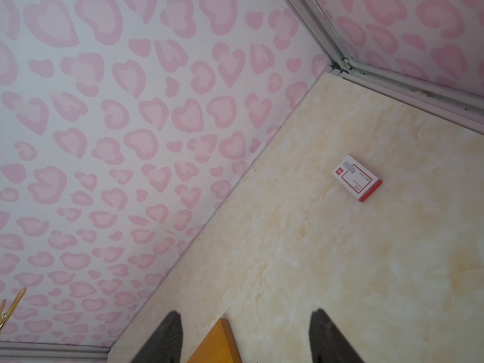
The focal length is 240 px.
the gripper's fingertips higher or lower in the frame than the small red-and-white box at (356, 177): lower
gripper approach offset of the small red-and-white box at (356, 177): 27 centimetres
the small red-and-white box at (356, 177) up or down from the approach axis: down
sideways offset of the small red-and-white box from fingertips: 17 centimetres right
